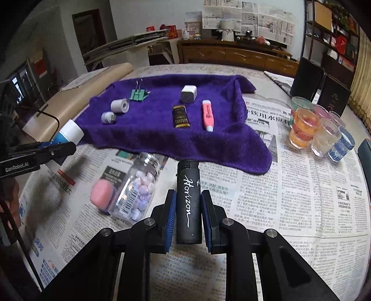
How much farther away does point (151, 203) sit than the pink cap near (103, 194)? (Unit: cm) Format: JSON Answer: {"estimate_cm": 2.3}
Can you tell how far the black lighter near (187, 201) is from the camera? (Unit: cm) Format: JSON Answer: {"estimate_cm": 11.3}
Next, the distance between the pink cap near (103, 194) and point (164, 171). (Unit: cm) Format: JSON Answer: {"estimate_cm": 8.2}
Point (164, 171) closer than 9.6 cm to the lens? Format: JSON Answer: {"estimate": false}
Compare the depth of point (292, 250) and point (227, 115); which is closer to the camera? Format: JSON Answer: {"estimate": "point (292, 250)"}
